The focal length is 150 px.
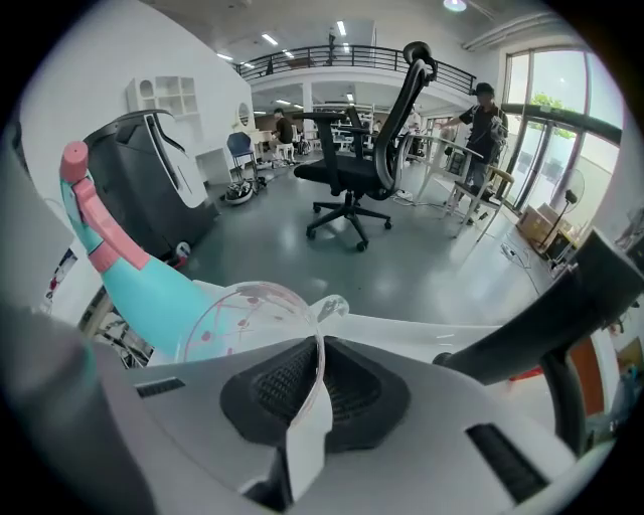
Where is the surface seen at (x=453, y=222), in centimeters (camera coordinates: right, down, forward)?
(141.7, -42.0, 130.9)

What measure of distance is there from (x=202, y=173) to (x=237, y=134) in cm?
93.9

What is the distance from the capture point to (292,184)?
1.878m

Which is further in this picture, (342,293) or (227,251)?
(227,251)

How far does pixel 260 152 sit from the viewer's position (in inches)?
123.64

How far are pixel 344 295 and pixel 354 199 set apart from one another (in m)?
0.678

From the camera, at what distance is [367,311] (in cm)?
70.4

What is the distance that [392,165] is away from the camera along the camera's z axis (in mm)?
696

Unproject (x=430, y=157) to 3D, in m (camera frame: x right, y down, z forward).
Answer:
(1.509, -1.458, 1.600)

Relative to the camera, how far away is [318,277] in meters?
0.838

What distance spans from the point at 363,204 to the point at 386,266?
82.4 centimetres

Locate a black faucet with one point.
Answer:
[543,323]

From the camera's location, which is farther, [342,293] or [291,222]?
[291,222]

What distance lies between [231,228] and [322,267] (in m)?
0.880

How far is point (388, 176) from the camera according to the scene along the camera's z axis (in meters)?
0.672

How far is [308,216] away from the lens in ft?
4.179

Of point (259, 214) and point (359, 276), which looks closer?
point (359, 276)

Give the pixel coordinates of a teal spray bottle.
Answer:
[149,298]

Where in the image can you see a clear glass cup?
(235, 323)

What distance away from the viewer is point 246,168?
287.2 centimetres
